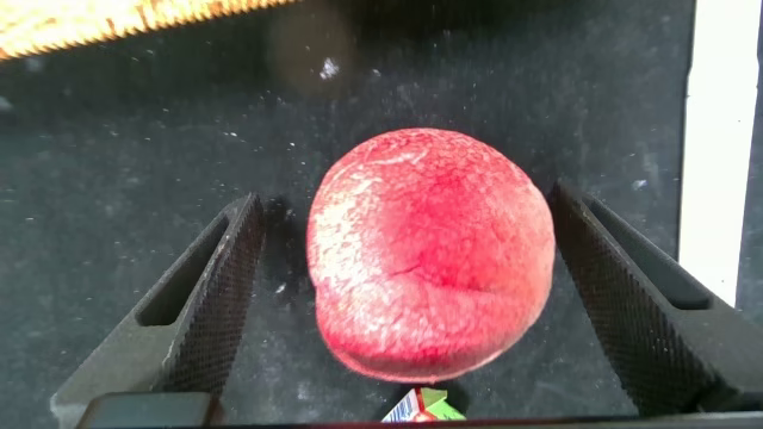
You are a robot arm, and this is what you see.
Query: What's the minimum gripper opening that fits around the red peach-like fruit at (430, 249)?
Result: 5.7 centimeters
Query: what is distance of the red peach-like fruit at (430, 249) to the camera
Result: 7.7 centimeters
